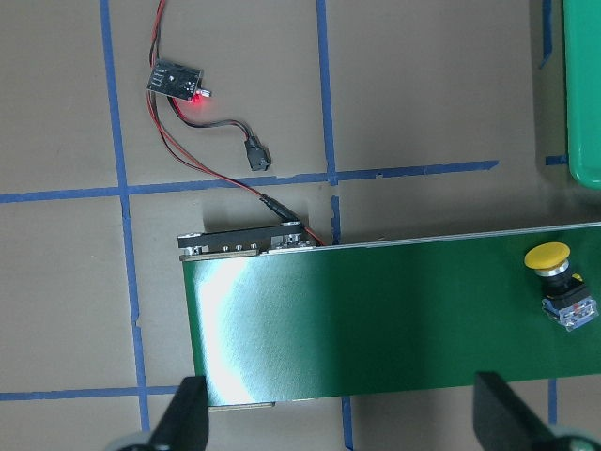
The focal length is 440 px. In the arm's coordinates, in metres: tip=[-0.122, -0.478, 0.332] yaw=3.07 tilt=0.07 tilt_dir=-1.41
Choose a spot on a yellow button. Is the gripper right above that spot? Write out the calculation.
Yellow button: at (547, 256)
Where the gripper would land: (322, 274)
Gap right in the image ≈ 0.213 m
Gap up in the image ≈ 0.014 m
Image right, in the arm's axes = (cos(yaw), sin(yaw)) = (cos(3.07), sin(3.07)) = (-0.997, 0.072)
Image up, in the arm's axes = (-sin(yaw), cos(yaw)) = (-0.072, -0.997)
Move = gap right · image right + gap up · image up = 0.213 · (-0.997, 0.072) + 0.014 · (-0.072, -0.997) = (-0.213, 0.001) m
Target = tip + move = (-0.122, -0.478) + (-0.213, 0.001) = (-0.335, -0.477) m
Length of the move = √((-0.213)² + 0.001²) = 0.213 m
Lined up (within 0.02 m)? 0.213 ≥ 0.02, so no
